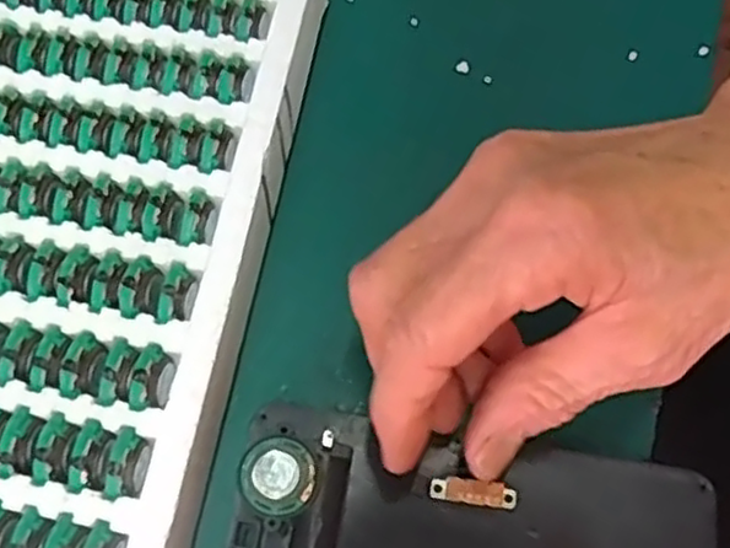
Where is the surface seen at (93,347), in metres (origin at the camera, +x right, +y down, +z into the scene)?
(-0.078, 0.021, 0.229)

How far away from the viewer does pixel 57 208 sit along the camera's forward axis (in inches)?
9.62

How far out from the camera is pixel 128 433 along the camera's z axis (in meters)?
0.220

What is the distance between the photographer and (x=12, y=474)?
0.215 m

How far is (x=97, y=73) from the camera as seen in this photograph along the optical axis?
10.39 inches

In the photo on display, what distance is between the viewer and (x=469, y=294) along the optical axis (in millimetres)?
180

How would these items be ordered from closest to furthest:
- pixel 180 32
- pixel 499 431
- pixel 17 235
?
1. pixel 499 431
2. pixel 17 235
3. pixel 180 32

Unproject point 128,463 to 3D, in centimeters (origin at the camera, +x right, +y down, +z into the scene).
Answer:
(-6.4, 5.1, 21.5)

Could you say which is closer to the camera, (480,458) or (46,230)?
(480,458)

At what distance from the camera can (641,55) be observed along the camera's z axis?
0.968 ft

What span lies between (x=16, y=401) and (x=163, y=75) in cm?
11.4

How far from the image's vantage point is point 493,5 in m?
0.308

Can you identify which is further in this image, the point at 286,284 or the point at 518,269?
the point at 286,284

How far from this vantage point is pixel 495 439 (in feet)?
0.698

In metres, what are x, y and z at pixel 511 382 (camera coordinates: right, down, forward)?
(0.037, 0.028, 0.208)

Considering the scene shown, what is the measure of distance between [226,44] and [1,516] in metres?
0.160

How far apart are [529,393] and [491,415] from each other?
12 millimetres

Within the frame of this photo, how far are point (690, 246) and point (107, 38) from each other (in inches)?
7.73

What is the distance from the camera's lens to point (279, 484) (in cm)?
21.2

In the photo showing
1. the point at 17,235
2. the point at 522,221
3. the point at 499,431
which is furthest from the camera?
the point at 17,235

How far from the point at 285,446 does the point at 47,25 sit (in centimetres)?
16.6

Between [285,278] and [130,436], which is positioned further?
[285,278]

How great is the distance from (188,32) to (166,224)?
0.232 feet
